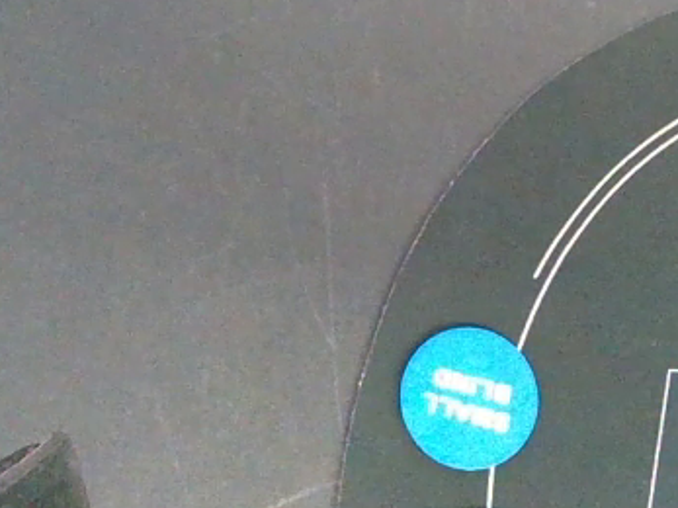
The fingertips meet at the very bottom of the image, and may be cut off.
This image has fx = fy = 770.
From the fingertips, the distance to the blue disc at (467,385) comes to 17.2 cm.
